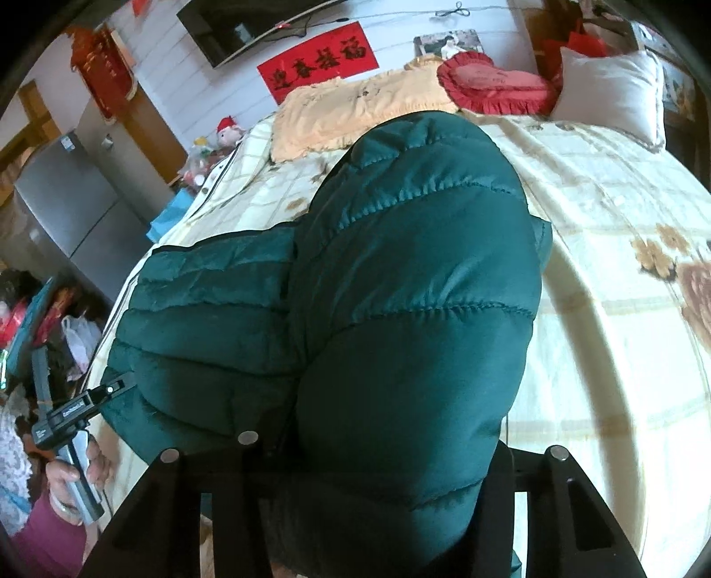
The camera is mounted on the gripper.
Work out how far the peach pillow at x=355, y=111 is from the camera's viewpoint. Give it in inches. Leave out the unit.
27.2

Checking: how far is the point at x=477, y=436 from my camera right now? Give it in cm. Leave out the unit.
6.4

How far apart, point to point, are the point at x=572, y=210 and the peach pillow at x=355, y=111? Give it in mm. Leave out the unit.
754

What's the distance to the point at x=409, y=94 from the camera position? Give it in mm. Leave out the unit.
624

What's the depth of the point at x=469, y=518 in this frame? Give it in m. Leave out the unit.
0.051

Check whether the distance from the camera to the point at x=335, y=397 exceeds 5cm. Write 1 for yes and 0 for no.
1

